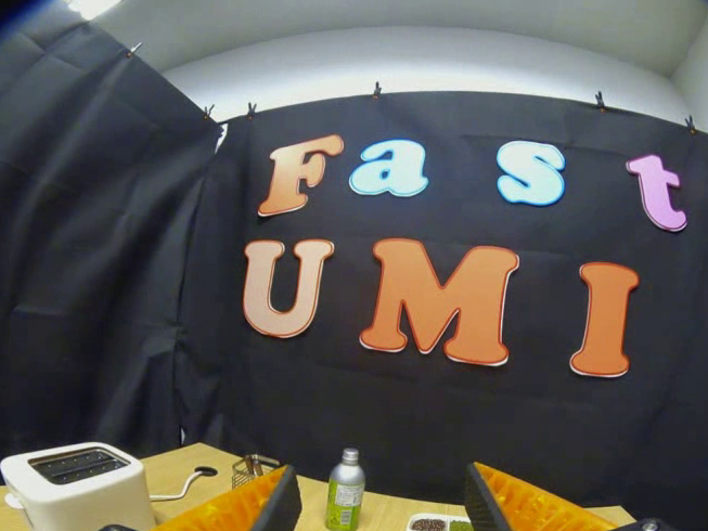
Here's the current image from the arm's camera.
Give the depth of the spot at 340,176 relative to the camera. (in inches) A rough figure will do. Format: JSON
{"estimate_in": 42}
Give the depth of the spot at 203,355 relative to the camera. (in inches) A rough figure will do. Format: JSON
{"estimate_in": 41}
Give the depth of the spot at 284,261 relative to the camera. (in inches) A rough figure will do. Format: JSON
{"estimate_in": 41}
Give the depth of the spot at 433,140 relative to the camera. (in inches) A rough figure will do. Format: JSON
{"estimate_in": 40}
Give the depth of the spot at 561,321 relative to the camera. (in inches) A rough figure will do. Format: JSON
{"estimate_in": 29}
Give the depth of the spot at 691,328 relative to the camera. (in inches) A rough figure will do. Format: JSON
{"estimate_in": 24}
